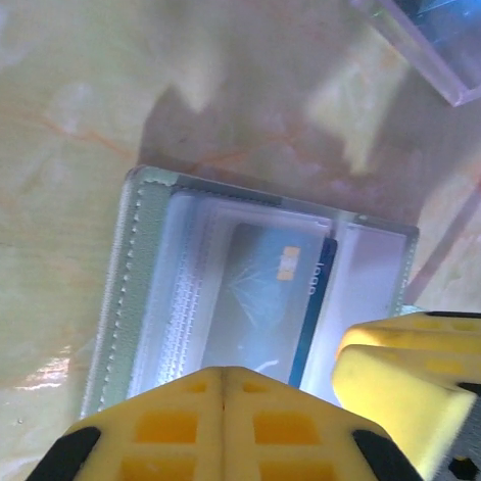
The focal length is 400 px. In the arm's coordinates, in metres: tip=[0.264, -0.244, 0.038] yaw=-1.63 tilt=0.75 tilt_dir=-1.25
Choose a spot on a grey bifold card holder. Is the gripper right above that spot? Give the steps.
Grey bifold card holder: pixel (230, 276)
Spot straight below the gripper: (182, 335)
Error right in the picture ≈ 0.015 m
Error up in the picture ≈ 0.014 m
Picture right, in the arm's axes = (cos(yaw), sin(yaw)) = (cos(-1.63), sin(-1.63)) = (-0.059, -0.998)
Picture up, in the arm's axes = (-sin(yaw), cos(yaw)) = (0.998, -0.059)
Move = error right × picture right + error up × picture up = 0.015 × (-0.059, -0.998) + 0.014 × (0.998, -0.059) = (0.013, -0.016) m
Goal = tip + move = (0.264, -0.244) + (0.013, -0.016) = (0.277, -0.260) m
Length of the move = √(0.013² + (-0.016)²) = 0.021 m
Lined up (within 0.02 m)? 0.021 ≥ 0.02, so no
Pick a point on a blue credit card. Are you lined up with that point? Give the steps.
Blue credit card: pixel (323, 273)
Spot straight below the gripper: (182, 335)
Error right in the picture ≈ 0.059 m
Error up in the picture ≈ 0.005 m
Picture right, in the arm's axes = (cos(yaw), sin(yaw)) = (cos(-1.63), sin(-1.63)) = (-0.059, -0.998)
Picture up, in the arm's axes = (-sin(yaw), cos(yaw)) = (0.998, -0.059)
Move = error right × picture right + error up × picture up = 0.059 × (-0.059, -0.998) + 0.005 × (0.998, -0.059) = (0.002, -0.059) m
Goal = tip + move = (0.264, -0.244) + (0.002, -0.059) = (0.266, -0.303) m
Length of the move = √(0.002² + (-0.059)²) = 0.059 m
Lined up (within 0.02 m)? 0.059 ≥ 0.02, so no
